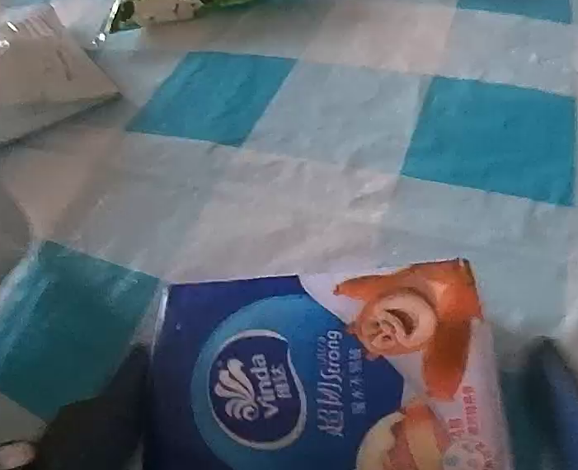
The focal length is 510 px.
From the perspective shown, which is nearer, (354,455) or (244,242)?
(354,455)

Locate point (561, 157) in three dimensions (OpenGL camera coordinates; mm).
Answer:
(89, 25, -148)

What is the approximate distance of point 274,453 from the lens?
0.090 meters

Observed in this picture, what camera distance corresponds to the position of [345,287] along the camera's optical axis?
10.9 centimetres

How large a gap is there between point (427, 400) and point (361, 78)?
0.135m

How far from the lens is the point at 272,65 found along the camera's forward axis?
0.204m

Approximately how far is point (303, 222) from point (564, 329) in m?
0.081

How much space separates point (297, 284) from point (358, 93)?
99 millimetres

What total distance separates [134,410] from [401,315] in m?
0.058

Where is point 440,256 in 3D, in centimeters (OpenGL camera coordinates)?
(4.2, -0.6, -13.7)

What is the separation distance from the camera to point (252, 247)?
5.94 inches

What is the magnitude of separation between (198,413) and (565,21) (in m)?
0.219

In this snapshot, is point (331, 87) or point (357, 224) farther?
point (331, 87)

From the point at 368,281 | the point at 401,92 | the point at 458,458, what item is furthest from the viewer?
the point at 401,92

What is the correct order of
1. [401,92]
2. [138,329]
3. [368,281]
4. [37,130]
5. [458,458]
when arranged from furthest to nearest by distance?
1. [37,130]
2. [401,92]
3. [138,329]
4. [368,281]
5. [458,458]

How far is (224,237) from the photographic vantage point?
155mm

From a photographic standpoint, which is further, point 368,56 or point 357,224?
point 368,56

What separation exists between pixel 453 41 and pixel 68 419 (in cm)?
19.4

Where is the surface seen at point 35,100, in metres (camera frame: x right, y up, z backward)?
(-0.110, 0.056, -0.194)

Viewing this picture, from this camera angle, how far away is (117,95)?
0.212 meters

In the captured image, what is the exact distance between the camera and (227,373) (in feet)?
0.331

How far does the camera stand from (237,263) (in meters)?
0.148

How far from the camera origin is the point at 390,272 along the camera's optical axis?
10.9 centimetres
